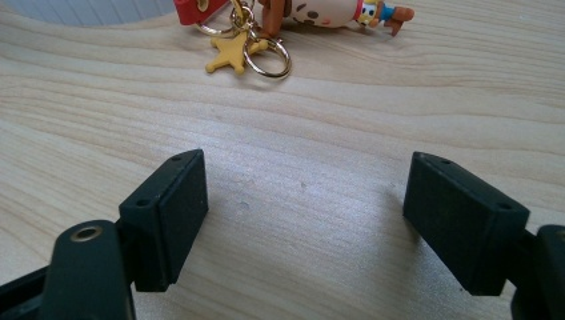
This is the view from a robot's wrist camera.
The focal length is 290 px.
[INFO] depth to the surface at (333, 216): 0.103 metres
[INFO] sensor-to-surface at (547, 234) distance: 0.057 metres
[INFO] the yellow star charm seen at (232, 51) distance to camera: 0.132 metres
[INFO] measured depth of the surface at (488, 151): 0.116 metres
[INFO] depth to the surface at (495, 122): 0.122 metres
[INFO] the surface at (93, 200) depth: 0.105 metres
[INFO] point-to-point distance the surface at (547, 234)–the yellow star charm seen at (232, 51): 0.125 metres
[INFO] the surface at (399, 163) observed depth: 0.113 metres
